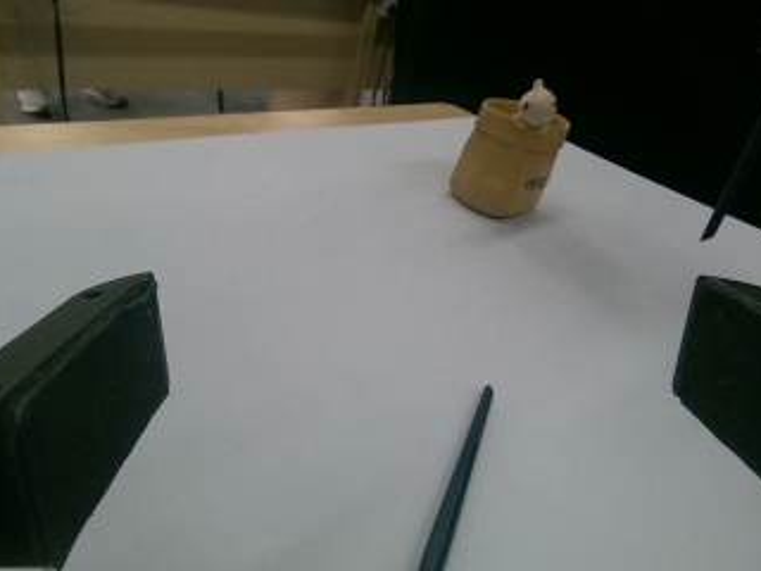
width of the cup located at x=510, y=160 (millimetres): 70
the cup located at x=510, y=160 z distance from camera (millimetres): 395
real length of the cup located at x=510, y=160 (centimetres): 10.4
